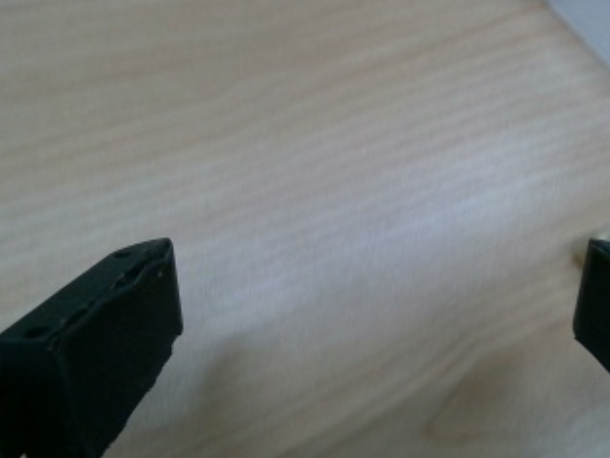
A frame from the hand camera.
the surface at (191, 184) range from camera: 136 millimetres
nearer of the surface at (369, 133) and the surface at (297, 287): the surface at (297, 287)
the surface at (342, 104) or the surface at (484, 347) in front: the surface at (484, 347)
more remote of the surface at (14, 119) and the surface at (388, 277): the surface at (14, 119)
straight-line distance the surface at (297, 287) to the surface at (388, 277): 26 millimetres
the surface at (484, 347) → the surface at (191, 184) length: 99 millimetres
